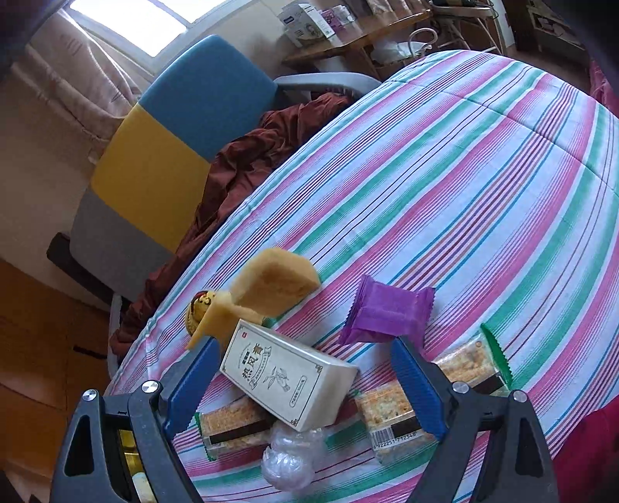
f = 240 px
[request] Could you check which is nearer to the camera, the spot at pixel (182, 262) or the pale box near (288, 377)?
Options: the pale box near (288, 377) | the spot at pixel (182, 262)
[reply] the pale box near (288, 377)
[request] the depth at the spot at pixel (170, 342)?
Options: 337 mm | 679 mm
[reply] 337 mm
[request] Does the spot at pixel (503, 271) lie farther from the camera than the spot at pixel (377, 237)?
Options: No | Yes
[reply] No
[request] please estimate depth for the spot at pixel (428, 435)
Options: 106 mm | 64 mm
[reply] 106 mm
